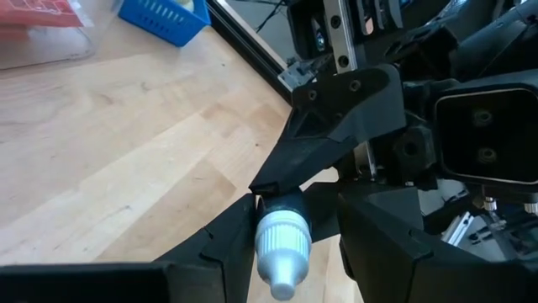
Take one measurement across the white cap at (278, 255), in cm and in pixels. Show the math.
Real size: about 1.5 cm
Edge pixels: (257, 255), (308, 255)
Apparent size = 308 - 257 = 51 px
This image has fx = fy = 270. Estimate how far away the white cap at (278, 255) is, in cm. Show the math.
Depth = focal length * real size / apparent size = 270 * 1.5 / 51 = 7.9 cm
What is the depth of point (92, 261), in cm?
16.5
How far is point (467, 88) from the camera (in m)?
0.13
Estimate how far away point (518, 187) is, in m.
0.12
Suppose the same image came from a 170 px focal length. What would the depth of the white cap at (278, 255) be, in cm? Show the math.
Depth = focal length * real size / apparent size = 170 * 1.5 / 51 = 5.0 cm
